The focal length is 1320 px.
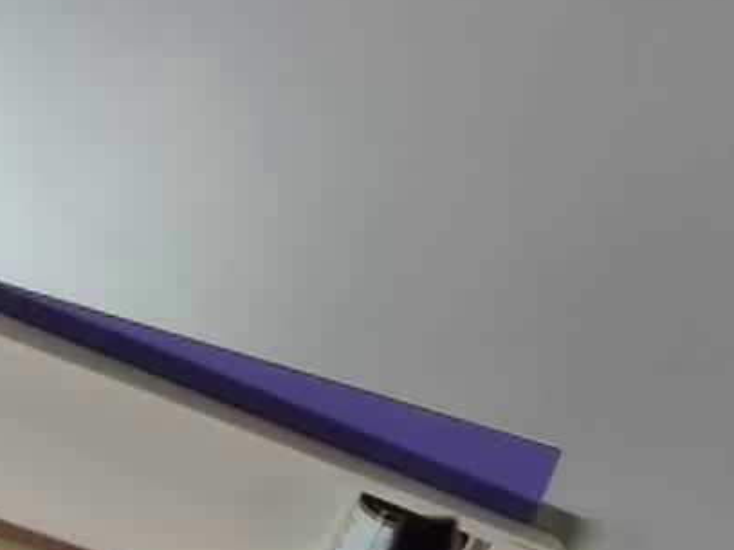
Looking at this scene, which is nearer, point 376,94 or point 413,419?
point 376,94

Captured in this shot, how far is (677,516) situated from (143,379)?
23.1 cm

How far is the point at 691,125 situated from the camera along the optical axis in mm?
517

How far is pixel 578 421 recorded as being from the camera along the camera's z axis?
547 millimetres

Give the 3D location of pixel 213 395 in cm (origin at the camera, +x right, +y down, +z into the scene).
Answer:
(-5.9, 4.9, 53.6)

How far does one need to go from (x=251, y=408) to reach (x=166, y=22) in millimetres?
149

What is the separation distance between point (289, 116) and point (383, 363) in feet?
0.34

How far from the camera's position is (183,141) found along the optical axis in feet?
1.68

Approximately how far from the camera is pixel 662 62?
0.51 meters

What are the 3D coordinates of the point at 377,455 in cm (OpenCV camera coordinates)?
(0.5, 7.4, 54.5)

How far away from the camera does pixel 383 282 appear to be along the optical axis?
0.53 metres

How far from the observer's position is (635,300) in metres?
0.53

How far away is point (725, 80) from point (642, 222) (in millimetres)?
64

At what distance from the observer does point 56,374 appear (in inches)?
20.74

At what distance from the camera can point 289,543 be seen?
55.0 centimetres

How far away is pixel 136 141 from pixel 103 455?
0.404 ft

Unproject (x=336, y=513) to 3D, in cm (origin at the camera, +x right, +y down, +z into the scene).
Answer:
(-1.2, 9.8, 54.7)

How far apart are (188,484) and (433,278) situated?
0.421ft

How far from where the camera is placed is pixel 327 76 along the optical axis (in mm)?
507
